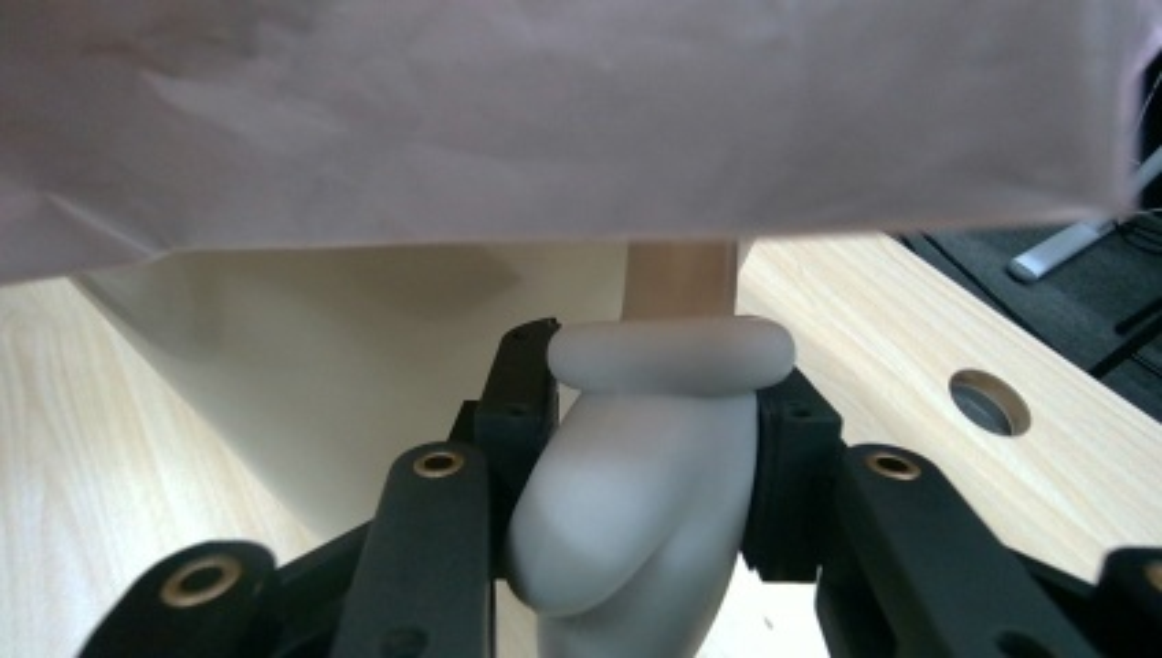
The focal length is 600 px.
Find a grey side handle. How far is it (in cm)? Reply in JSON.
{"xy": [645, 464], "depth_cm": 7.6}
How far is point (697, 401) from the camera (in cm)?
8.5
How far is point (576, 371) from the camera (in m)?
0.09
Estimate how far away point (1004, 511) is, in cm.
32.1
